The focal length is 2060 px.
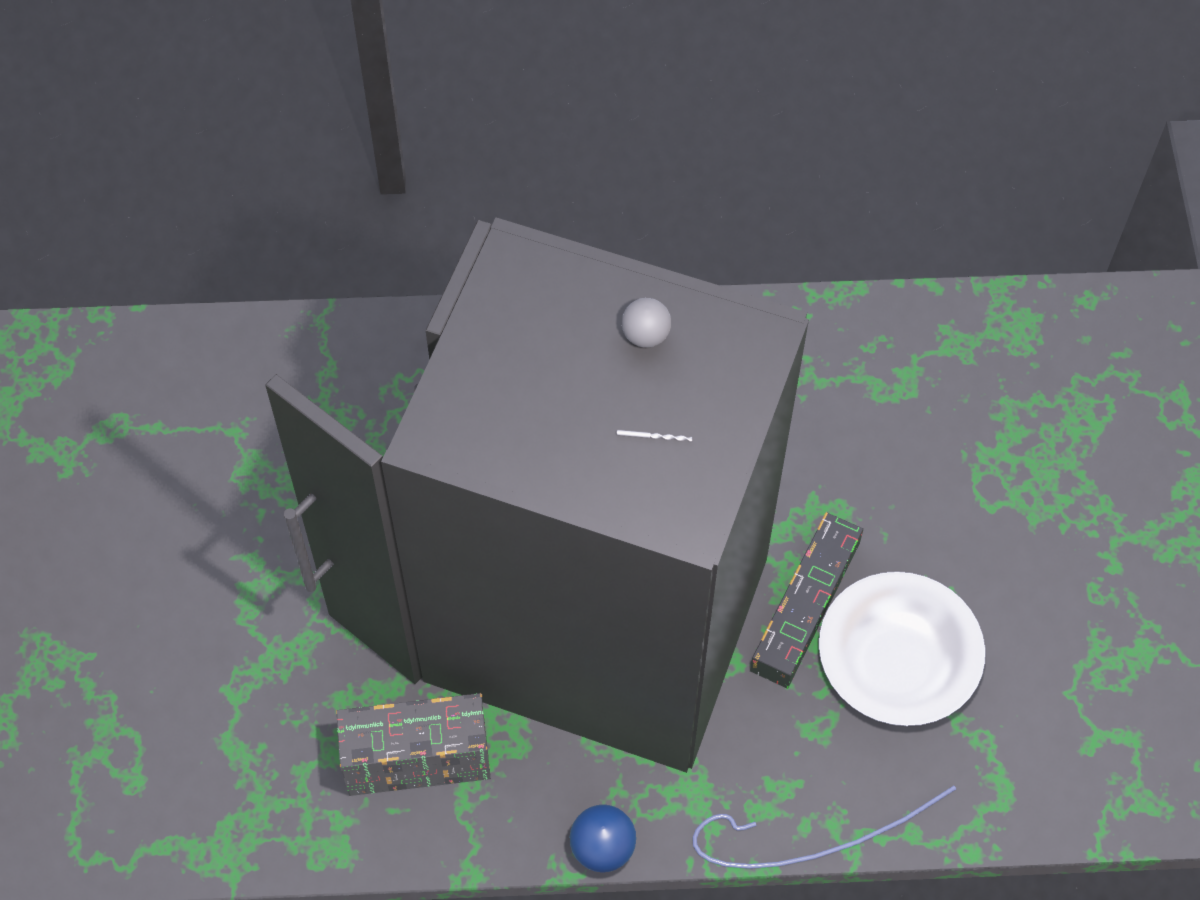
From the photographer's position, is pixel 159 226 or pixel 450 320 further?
pixel 159 226

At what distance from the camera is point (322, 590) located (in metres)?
2.150

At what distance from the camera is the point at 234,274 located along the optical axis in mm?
3529

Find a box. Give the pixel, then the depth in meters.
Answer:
[413, 744], 2.047 meters

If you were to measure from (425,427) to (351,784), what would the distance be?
497 millimetres

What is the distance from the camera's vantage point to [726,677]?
85.71 inches

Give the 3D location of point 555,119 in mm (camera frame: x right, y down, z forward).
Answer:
(-80, -591, 3688)

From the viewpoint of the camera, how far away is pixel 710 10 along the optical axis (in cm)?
380.8

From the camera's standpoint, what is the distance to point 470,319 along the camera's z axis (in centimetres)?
180.4

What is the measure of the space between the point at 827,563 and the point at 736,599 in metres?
0.228

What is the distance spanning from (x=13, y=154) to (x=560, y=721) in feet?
6.519

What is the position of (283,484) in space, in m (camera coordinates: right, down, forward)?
(-0.351, 0.038, 2.284)

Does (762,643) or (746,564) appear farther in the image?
(762,643)

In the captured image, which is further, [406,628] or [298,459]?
[406,628]

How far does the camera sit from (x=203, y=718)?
215.3cm

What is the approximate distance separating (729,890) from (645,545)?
4.748 ft

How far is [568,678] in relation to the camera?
2015 mm

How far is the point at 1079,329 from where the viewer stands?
7.818 ft
